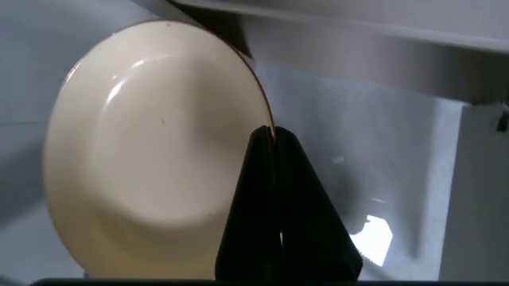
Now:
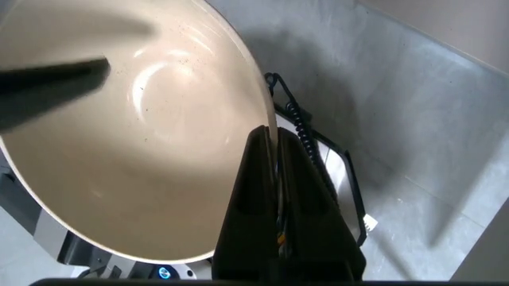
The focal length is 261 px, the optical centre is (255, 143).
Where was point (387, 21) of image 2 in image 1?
[292, 64]
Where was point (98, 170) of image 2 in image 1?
out of view
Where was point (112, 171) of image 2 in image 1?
out of view
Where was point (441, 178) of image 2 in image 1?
[396, 189]
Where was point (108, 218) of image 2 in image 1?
out of view
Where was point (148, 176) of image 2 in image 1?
out of view
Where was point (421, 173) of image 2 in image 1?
[377, 189]
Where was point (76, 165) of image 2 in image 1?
out of view
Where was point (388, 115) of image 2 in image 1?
[326, 145]
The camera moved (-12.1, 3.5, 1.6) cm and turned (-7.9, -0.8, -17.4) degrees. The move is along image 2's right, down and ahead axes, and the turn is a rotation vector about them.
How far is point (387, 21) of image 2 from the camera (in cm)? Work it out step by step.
Same point in image 1: (292, 64)
Lens distortion: small
Corrected for the turn = (292, 64) rotated by (7.9, 0.8, 17.4) degrees = (326, 39)
Disparity in x = 326 - 387 = -61 px
Pixels from centre = 326 - 255 = 71 px
Depth = (focal length × move right - pixels from centre × move ahead) / disparity = (261 × (-12.1) - 71 × 1.6) / (-61) = (-3158.1 - 113.6) / (-61) = -3271.7 / (-61) = 53.6 cm
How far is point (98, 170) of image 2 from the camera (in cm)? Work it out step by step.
Same point in image 1: out of view, so can't triangulate
Depth by eye ≈ 17.9 cm
